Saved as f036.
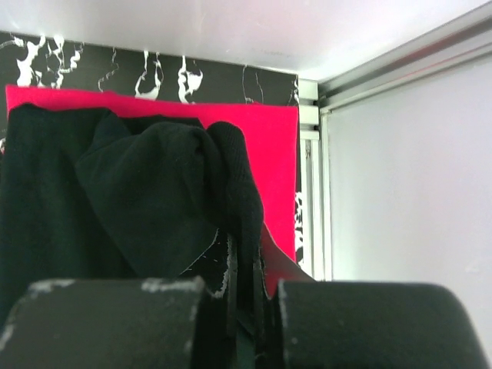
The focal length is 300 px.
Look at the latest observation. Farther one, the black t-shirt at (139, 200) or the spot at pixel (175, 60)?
The spot at pixel (175, 60) is more distant.
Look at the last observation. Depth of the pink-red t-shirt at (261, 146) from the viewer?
Close to 11.4 inches.
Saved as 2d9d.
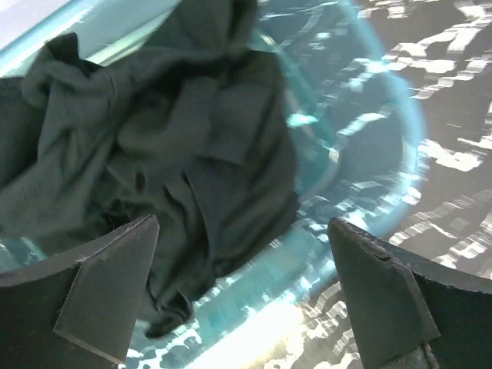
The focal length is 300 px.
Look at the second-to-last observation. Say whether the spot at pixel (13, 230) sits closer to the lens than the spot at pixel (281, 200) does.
yep
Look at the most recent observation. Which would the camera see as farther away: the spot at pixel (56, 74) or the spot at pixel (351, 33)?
the spot at pixel (351, 33)
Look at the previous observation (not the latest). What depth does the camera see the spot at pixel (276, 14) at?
Looks like 8.4 inches.
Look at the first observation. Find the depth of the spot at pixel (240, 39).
Roughly 9.8 inches.
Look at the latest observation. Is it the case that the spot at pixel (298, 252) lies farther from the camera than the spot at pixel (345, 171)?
nope
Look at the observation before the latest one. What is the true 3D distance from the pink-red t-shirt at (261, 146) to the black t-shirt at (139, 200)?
Somewhere around 5.7 inches.
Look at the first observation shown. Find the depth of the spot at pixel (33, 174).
Estimated at 7.9 inches.
